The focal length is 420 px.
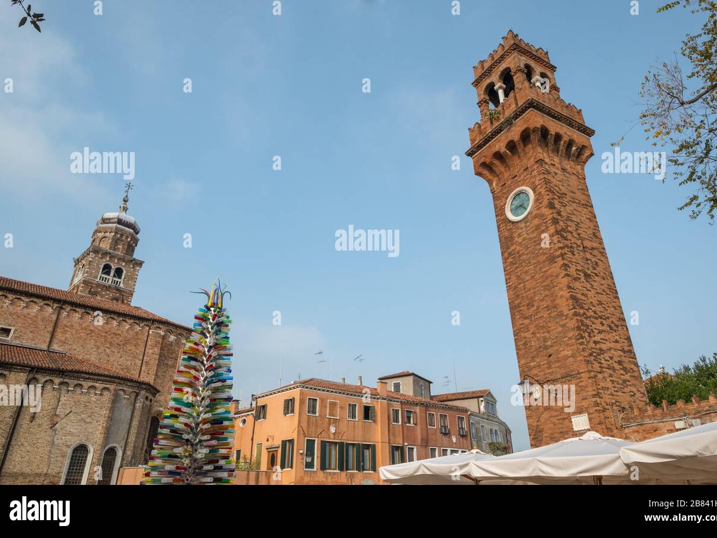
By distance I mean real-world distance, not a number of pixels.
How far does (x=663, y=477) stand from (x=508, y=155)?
47.6 ft

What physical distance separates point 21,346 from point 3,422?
303 inches

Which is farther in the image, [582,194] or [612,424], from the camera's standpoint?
[582,194]

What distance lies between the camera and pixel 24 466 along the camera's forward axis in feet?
76.9

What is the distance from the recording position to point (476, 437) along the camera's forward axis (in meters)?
44.3

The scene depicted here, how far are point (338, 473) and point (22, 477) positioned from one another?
791 inches

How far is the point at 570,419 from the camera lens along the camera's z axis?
14.4 meters

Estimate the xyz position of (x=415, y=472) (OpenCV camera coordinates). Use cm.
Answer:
(165, 584, 1209)

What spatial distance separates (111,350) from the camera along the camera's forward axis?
109ft

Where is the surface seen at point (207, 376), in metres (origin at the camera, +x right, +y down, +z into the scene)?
(-3.56, 2.53, 10.09)

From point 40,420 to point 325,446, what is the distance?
747 inches

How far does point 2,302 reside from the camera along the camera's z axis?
100 ft

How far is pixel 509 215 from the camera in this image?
1921 cm

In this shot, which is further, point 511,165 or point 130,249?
point 130,249

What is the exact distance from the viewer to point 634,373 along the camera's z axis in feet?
51.3

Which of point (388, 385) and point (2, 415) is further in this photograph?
point (388, 385)

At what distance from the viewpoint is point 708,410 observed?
12.1 metres

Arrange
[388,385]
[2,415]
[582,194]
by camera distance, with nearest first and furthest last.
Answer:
1. [582,194]
2. [2,415]
3. [388,385]

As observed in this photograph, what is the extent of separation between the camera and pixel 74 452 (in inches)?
987

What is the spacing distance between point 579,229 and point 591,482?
10.3 meters

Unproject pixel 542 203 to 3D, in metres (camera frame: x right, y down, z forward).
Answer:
(7.70, -2.73, 17.46)
